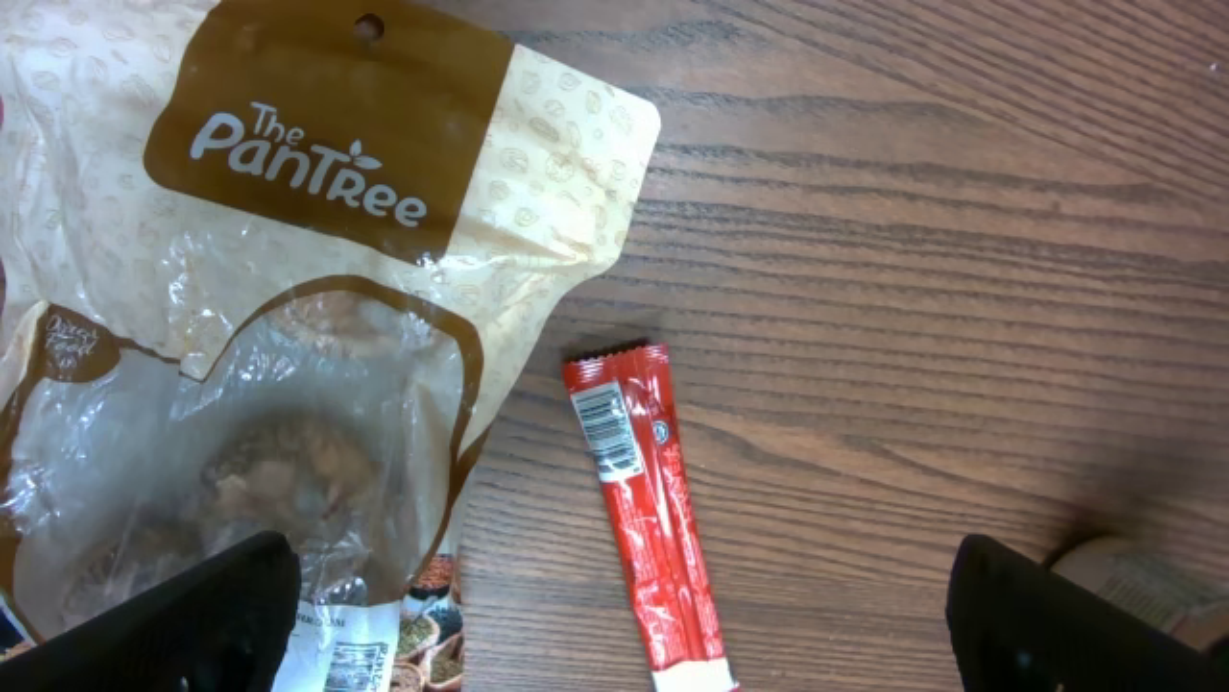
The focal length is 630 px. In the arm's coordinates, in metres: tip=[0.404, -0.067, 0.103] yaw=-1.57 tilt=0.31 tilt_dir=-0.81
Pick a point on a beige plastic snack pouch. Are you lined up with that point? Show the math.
Beige plastic snack pouch: pixel (321, 181)
Going straight down, the gripper lands at: (534, 371)
Offset right in the picture ≈ -0.053 m
Offset up in the picture ≈ 0.057 m
Picture right, in the arm's axes = (cos(yaw), sin(yaw)) = (cos(-1.57), sin(-1.57)) = (0.001, -1.000)
Picture up, in the arm's axes = (-sin(yaw), cos(yaw)) = (1.000, 0.001)
Move = offset right × picture right + offset up × picture up = -0.053 × (0.001, -1.000) + 0.057 × (1.000, 0.001) = (0.057, 0.053) m
Goal = tip + move = (0.404, -0.067) + (0.057, 0.053) = (0.461, -0.014) m
Distance to move = √(0.057² + 0.053²) = 0.078 m
Lined up (within 0.02 m)? 0.078 ≥ 0.02, so no
